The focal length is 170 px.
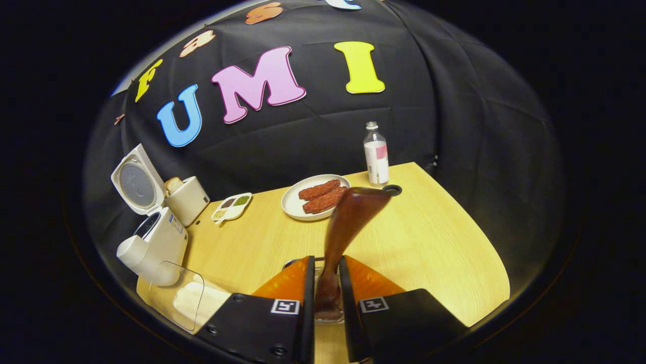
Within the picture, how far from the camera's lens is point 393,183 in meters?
0.41

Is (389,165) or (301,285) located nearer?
(301,285)

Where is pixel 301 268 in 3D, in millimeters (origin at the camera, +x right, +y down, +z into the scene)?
(-17, 75, 113)

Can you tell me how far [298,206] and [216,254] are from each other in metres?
0.29

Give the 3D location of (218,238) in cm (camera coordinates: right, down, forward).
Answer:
(-31.5, 18.3, 38.9)

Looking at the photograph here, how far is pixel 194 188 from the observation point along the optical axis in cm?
56.1

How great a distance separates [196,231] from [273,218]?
358 millimetres

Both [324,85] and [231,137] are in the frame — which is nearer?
[324,85]

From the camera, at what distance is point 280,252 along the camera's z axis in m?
0.31

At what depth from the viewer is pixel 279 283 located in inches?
3.45

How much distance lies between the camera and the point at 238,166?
64.5 cm

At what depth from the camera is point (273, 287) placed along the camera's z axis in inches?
3.18

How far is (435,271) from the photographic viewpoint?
0.561 feet

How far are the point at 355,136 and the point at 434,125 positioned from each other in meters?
0.39

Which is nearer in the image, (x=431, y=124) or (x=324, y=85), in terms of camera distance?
(x=324, y=85)

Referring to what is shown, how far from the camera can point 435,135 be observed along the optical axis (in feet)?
1.89
